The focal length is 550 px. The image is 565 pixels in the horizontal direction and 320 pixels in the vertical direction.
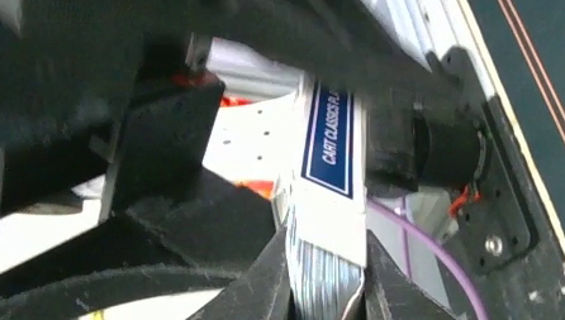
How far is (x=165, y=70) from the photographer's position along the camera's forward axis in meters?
0.19

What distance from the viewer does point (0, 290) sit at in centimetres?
16.5

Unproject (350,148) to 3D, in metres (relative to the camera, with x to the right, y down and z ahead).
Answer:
(0.016, -0.003, 0.126)

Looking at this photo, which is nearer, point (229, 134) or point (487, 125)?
point (229, 134)

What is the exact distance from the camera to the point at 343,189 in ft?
0.38

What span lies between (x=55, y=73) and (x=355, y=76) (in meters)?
0.07

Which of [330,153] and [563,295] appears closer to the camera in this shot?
[330,153]

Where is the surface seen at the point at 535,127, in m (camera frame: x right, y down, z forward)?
(0.191, -0.025, 0.400)

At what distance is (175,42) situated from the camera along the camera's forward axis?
18.8 centimetres

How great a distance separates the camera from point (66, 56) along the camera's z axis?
0.449 feet

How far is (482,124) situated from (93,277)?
353 mm

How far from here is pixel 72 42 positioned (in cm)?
13.6

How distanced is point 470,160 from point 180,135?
0.30 metres

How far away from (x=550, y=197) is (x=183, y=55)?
11.83 inches

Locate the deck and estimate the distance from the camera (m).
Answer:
(330, 151), 0.124 m

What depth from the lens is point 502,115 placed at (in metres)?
0.43

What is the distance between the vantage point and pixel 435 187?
1.452ft

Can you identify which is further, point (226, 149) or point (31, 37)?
point (226, 149)
